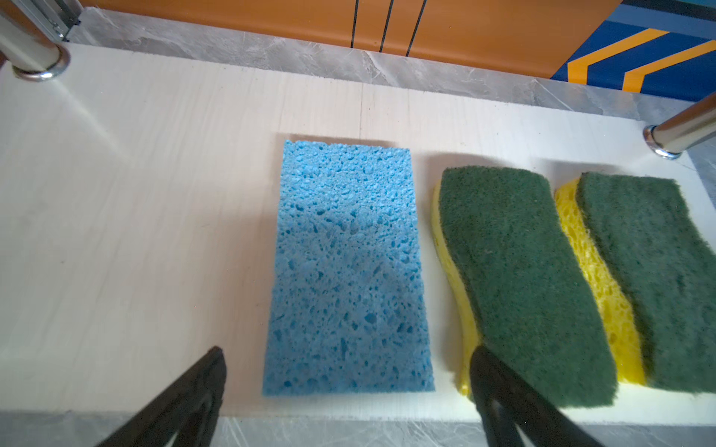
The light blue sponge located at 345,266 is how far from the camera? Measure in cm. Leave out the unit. 12.6
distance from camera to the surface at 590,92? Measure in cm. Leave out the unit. 31.2
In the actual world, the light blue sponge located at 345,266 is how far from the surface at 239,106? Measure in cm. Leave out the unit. 12.7
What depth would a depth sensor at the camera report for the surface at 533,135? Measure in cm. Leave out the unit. 19.1
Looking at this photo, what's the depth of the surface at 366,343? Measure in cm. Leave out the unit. 11.5
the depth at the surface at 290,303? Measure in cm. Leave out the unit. 11.7
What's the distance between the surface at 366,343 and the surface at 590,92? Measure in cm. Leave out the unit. 40.6
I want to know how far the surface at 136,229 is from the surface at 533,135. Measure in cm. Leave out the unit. 27.0
